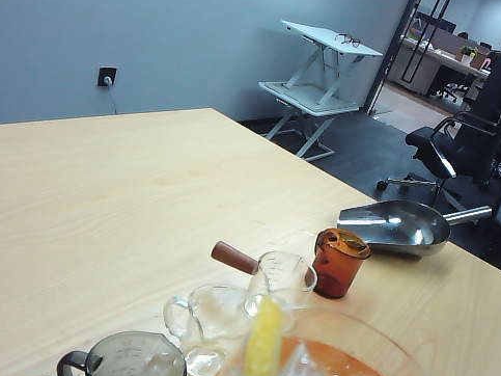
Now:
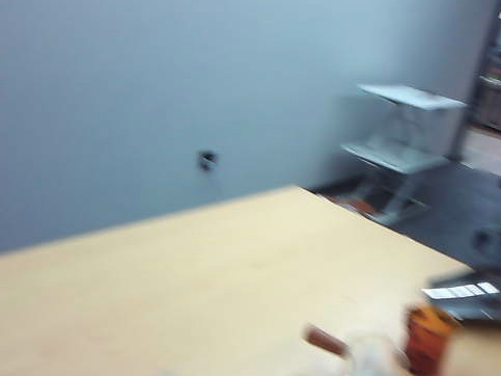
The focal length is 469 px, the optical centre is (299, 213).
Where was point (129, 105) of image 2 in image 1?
[17, 1]
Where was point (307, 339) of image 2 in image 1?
[216, 255]
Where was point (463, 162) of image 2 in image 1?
[373, 116]
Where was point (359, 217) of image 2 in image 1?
[276, 146]
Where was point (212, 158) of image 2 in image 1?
[113, 76]
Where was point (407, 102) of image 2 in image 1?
[327, 43]
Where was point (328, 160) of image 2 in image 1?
[244, 97]
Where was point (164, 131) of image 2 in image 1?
[59, 38]
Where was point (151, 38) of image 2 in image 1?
out of view
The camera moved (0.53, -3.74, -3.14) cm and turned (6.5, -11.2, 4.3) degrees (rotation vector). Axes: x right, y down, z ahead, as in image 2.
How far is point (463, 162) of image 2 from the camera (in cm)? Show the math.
Same point in image 1: (373, 116)
Lens distortion: small
Without the rotation = (373, 116) rotated by (-6.5, 11.2, -4.3) degrees = (463, 158)
Shift in y = 158 - 162 = -4 px, too small to triangulate
Estimated depth ≈ 489.3 cm
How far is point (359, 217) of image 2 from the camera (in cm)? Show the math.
Same point in image 1: (276, 146)
Lens distortion: small
Without the rotation = (276, 146) rotated by (-6.5, 11.2, -4.3) degrees = (365, 198)
Shift in y = 198 - 217 = -19 px
Pixels from centre = 198 - 213 = -15 px
Depth = (focal length × move down - pixels from centre × move ahead) / shift = (469 × (-3.74) - (-15) × (-3.14)) / (-19) = (-1754.06 - 47.1) / (-19) = -1801.16 / (-19) = 94.8 cm
